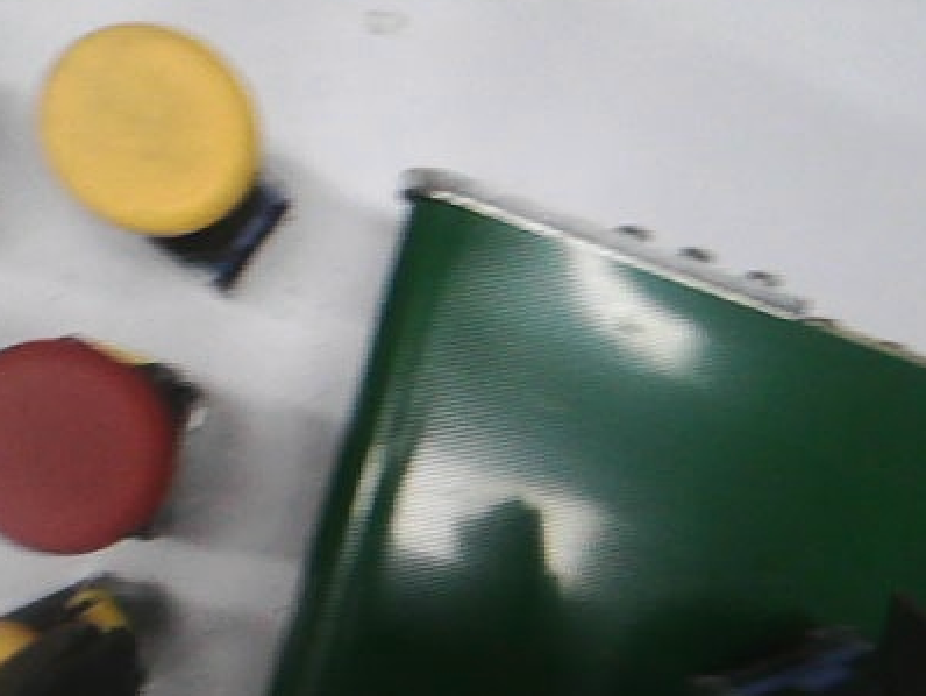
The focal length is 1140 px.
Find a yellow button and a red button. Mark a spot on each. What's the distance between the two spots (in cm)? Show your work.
Yellow button: pixel (147, 115), depth ≈ 20.3 cm
Red button: pixel (59, 438), depth ≈ 19.9 cm
Offset across the image ≈ 5.9 cm
Depth offset = 20.3 - 19.9 = 0.4 cm
Straight-line distance = sqrt(offset across the image^2 + depth offset^2) = sqrt(5.9^2 + 0.4^2) = 5.9 cm
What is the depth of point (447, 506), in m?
0.216
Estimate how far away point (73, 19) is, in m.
0.272
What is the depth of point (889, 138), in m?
0.306
